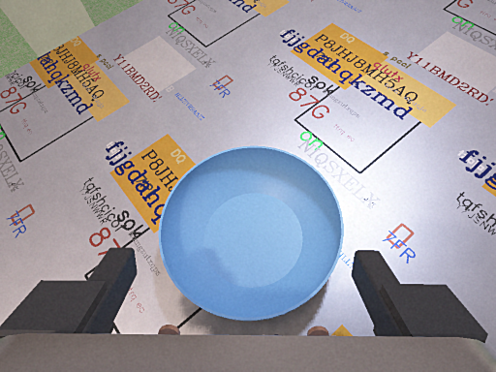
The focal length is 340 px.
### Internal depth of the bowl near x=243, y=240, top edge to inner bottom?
2.1 centimetres

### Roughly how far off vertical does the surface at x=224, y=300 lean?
51°

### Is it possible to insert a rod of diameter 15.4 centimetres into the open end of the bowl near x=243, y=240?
No

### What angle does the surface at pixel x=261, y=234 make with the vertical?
90°

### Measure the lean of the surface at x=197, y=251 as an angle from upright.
62°

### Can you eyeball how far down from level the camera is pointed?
61°

